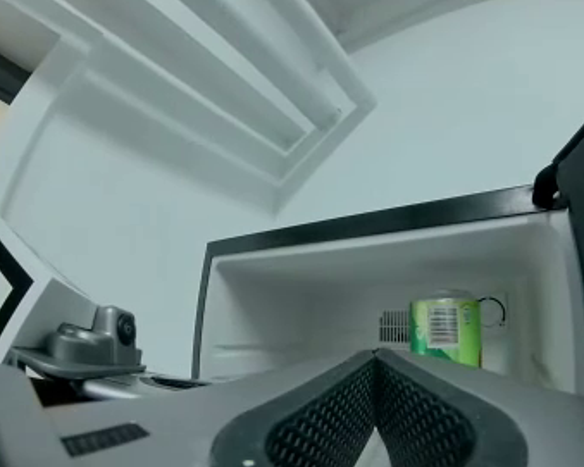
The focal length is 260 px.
- How far does the spot at (359, 33) lie from the point of view of this shot in centimeters?
= 144
- delta depth the spot at (340, 261) vs the spot at (428, 407) in centimeters?
= 19
- Given the spot at (285, 59) and the spot at (336, 397), return the one closer to the camera.
= spot at (336, 397)
